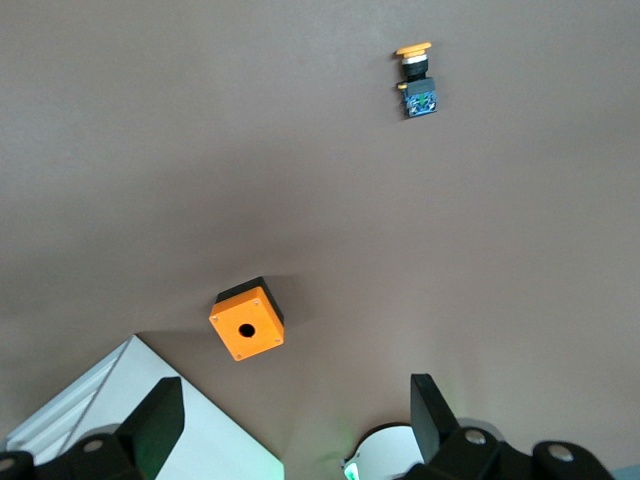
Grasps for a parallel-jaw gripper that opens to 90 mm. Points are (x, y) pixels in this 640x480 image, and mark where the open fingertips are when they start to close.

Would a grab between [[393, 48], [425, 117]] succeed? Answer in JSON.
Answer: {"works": true}

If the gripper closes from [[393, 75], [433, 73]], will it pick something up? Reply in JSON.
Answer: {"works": true}

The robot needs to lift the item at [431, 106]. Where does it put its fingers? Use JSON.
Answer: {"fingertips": [[389, 87], [436, 76]]}

